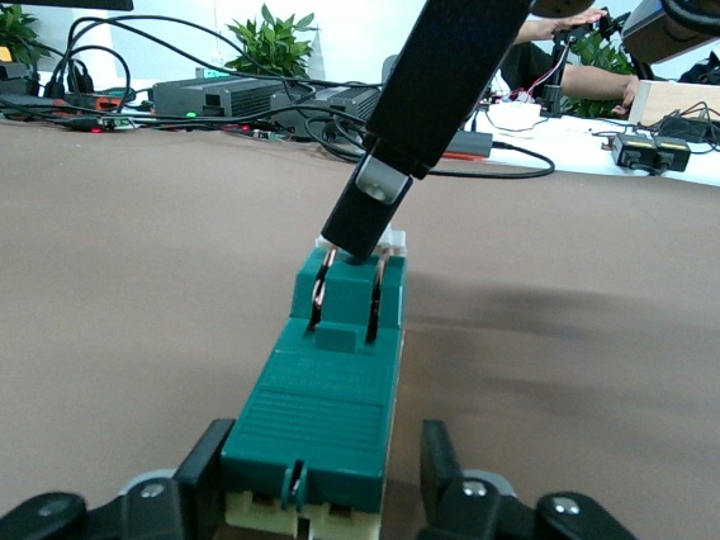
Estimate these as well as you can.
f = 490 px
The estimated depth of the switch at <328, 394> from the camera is 15.0 cm.
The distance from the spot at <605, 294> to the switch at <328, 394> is 21.3 cm.
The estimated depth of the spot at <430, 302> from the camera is 27.2 cm.
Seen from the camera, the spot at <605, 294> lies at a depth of 29.2 cm.
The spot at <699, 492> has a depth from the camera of 16.1 cm.
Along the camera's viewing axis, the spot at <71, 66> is 75.4 cm out.
